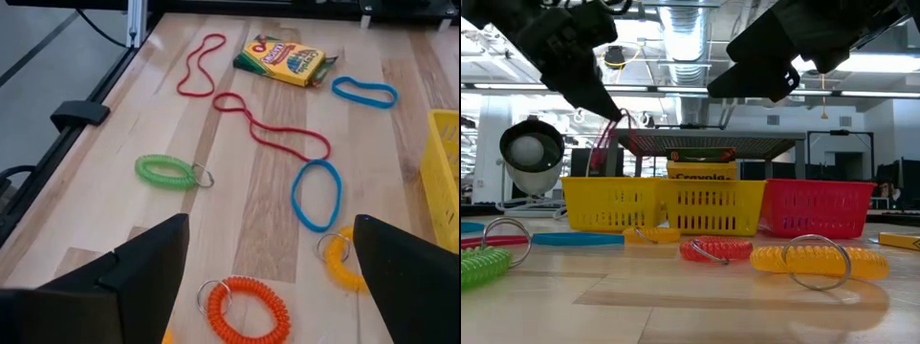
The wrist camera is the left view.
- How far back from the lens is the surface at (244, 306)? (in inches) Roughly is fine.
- 8 in.
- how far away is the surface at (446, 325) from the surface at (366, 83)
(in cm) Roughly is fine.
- 34 cm.
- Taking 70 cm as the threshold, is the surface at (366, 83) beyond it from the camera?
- No.
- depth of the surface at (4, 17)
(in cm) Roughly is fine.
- 247 cm.
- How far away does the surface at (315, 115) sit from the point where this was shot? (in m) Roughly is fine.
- 0.33 m.
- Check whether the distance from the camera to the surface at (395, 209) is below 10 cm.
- No.
